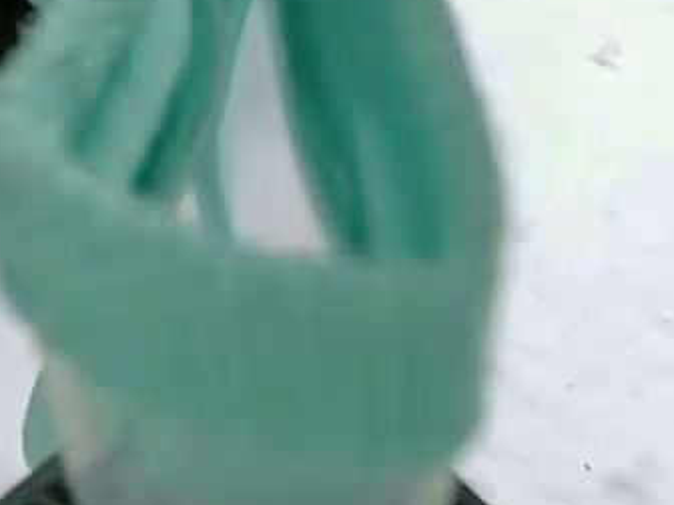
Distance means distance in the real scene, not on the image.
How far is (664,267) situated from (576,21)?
0.617 feet

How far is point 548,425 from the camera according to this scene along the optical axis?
11.37 inches

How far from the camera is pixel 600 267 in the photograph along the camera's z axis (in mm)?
341

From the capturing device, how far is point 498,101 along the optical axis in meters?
0.424

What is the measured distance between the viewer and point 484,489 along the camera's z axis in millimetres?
272

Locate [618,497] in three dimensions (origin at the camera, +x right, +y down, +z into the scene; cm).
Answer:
(8.0, 7.0, 26.9)

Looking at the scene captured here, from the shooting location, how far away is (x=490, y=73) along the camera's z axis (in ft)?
1.457

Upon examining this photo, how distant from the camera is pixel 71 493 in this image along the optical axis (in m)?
0.100

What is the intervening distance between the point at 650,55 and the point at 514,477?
0.851 ft

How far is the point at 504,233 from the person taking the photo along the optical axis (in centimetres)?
35.5

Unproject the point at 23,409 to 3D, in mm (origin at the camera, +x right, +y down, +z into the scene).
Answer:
(-105, 52, 301)

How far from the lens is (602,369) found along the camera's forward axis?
0.304 m

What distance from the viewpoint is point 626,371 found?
303 millimetres

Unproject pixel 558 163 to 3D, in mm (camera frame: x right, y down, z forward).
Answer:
(94, -38, 388)
